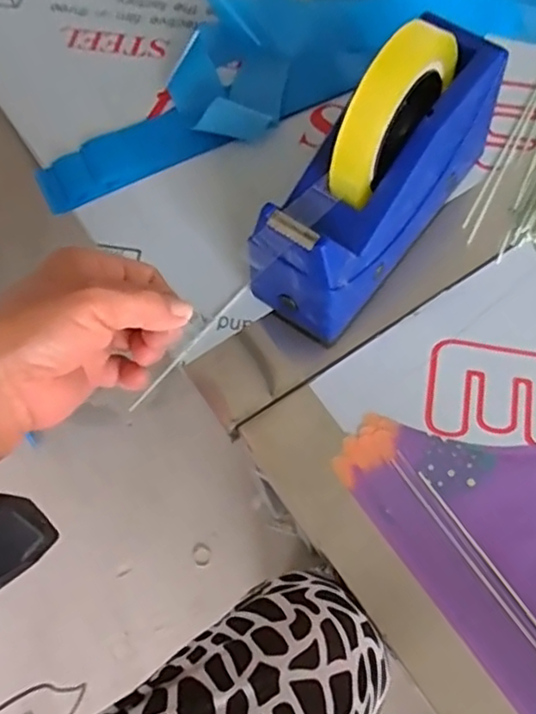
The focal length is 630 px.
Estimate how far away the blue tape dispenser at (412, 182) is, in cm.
40.8
